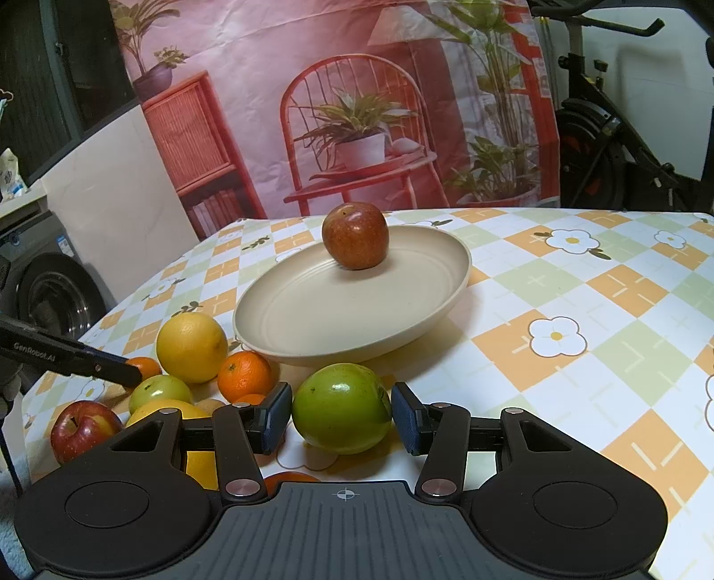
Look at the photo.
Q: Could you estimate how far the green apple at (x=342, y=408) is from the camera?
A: 4.9 in
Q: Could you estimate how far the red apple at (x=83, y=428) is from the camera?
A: 6.1 in
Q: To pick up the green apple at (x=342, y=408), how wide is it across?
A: 1.6 in
